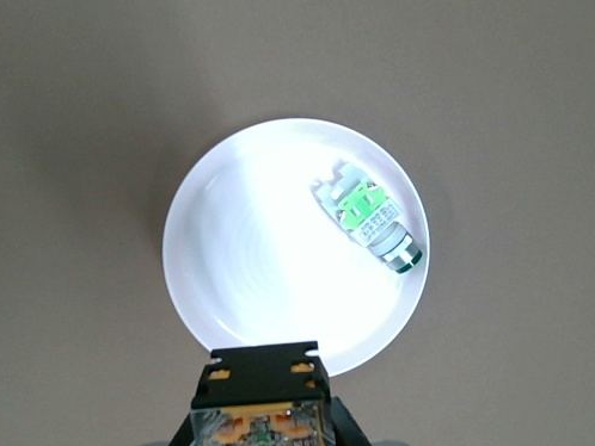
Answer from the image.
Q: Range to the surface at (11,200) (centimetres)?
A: It's about 31.3 cm away.
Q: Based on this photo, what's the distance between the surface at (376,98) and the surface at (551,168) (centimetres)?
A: 14.1 cm or so.
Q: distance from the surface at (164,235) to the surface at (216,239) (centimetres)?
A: The distance is about 3.6 cm.
